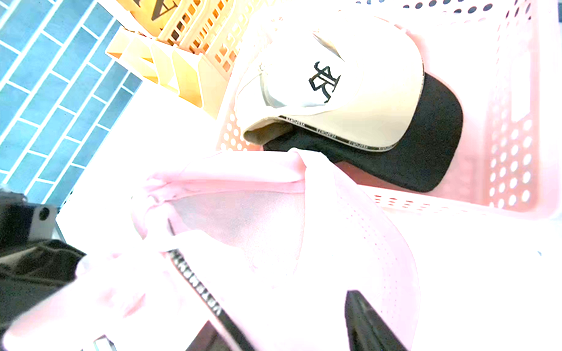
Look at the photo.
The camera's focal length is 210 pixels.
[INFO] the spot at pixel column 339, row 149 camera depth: 0.25 meters.
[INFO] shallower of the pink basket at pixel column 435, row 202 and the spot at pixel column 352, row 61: The pink basket at pixel column 435, row 202.
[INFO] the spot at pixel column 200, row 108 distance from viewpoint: 0.40 meters.
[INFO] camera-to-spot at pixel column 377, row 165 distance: 0.24 meters.
